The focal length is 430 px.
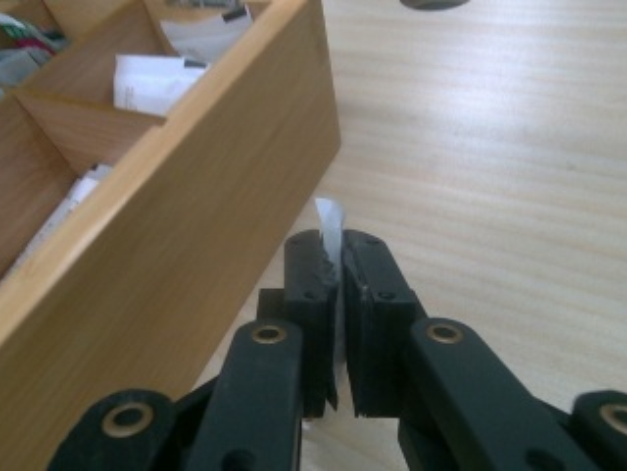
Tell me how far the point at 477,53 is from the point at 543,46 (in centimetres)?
3.3

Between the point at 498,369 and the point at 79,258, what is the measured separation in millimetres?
84

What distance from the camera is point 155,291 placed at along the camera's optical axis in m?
0.12

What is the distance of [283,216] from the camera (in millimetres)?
173

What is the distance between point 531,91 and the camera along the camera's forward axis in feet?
0.69

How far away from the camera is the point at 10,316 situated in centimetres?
8.3

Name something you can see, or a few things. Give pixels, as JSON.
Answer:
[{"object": "thin white paper packet", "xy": [328, 224]}]

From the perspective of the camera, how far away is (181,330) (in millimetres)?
131

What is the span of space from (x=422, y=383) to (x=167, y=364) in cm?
9.0

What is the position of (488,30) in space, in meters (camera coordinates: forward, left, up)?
(0.249, -0.101, 0.118)

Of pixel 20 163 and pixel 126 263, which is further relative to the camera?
pixel 20 163

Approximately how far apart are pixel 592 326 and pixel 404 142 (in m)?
0.11

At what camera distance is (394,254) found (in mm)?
167

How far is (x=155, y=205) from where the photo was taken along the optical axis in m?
0.11

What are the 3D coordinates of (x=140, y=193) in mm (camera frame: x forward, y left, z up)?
(102, 42, 10)

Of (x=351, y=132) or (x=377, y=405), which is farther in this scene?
(x=351, y=132)

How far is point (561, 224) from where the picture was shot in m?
0.16

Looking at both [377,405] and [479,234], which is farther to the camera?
[479,234]
